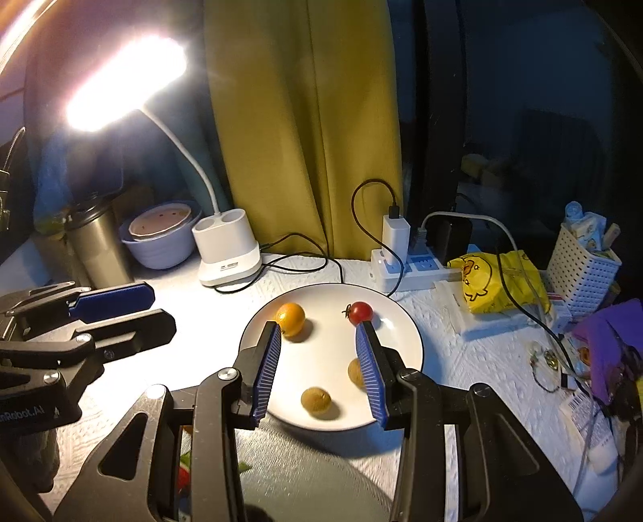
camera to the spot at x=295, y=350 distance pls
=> 0.249 meters.
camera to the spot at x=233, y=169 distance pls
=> 0.343 meters.
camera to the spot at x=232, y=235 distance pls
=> 0.361 meters.
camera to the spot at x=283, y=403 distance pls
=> 0.196 meters.
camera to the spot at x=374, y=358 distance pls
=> 0.090 meters.
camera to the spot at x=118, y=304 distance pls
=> 0.113 meters.
